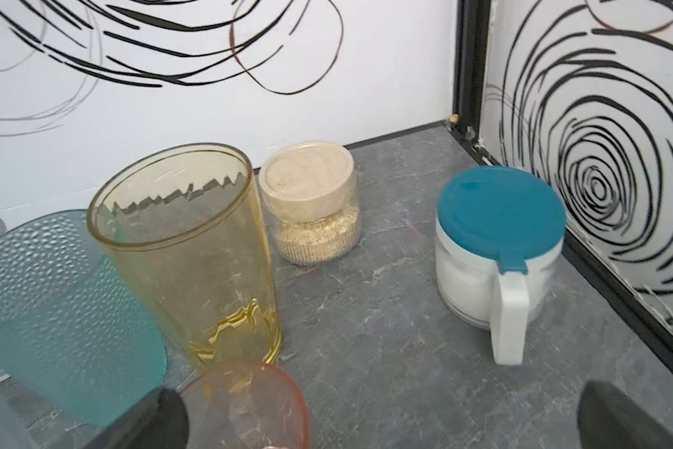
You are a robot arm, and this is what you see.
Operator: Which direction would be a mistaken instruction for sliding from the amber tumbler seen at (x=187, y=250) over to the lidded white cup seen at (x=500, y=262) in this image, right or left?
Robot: Left.
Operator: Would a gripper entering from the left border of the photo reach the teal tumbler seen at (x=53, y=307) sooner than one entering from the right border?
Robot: Yes.
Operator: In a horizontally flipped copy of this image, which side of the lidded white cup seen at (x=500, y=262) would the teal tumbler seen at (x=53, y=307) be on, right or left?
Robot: Right.
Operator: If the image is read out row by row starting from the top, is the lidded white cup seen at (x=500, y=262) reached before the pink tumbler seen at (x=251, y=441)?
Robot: Yes.
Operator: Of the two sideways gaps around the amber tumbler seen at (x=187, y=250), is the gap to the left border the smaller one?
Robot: Yes.
